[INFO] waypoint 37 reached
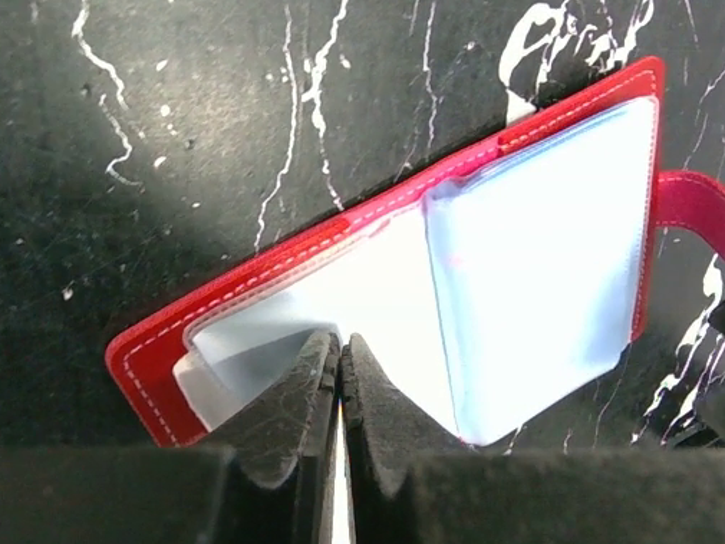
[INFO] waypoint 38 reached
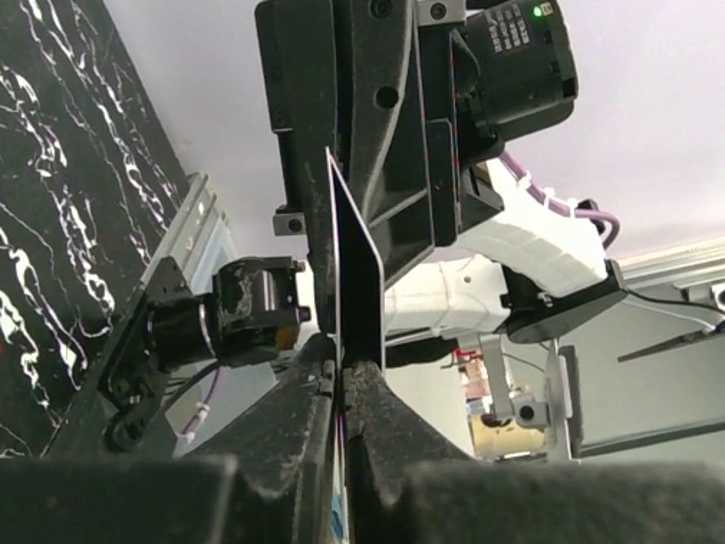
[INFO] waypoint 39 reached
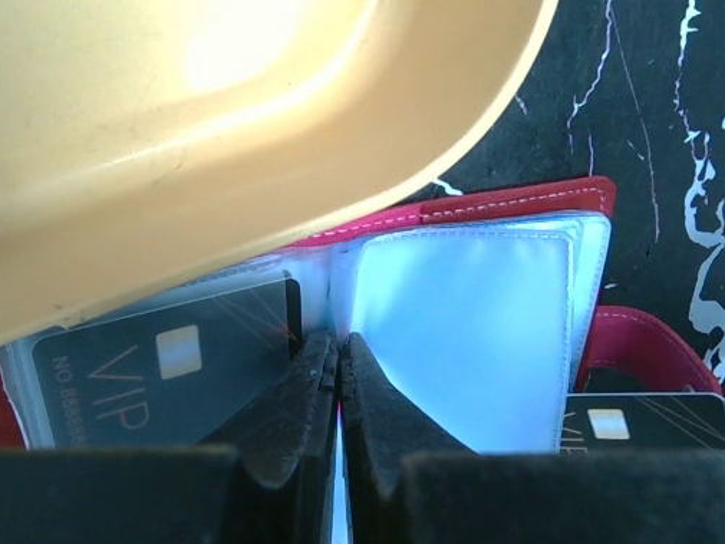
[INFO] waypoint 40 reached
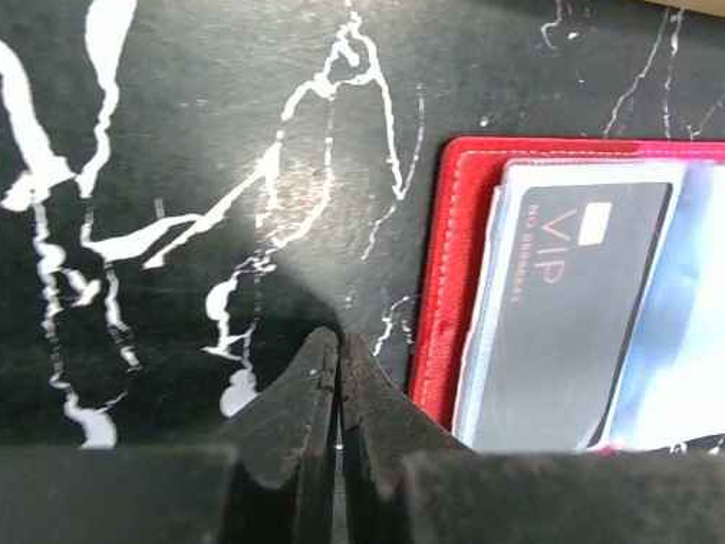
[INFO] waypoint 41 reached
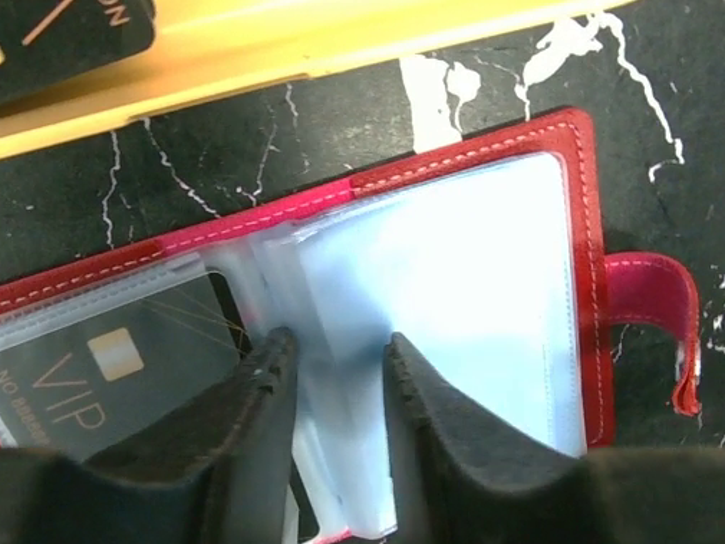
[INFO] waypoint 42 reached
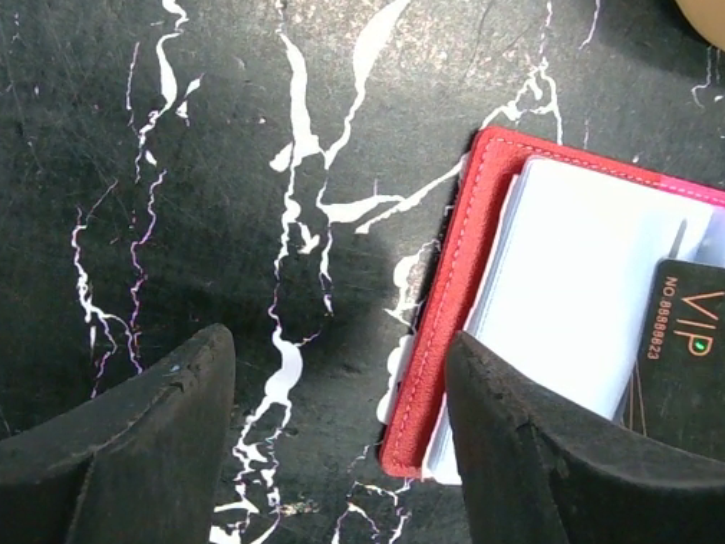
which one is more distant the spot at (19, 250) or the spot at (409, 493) spot at (409, 493)
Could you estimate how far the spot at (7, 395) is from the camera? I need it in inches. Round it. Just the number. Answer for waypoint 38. 15
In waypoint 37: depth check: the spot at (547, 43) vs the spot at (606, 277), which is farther spot at (606, 277)
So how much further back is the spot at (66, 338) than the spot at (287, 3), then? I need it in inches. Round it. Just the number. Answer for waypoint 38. 9
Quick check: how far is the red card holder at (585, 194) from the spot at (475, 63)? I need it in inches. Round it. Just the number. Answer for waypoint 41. 2
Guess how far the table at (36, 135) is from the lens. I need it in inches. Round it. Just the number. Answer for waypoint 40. 4
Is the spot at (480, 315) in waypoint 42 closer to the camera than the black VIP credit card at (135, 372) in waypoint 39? No.
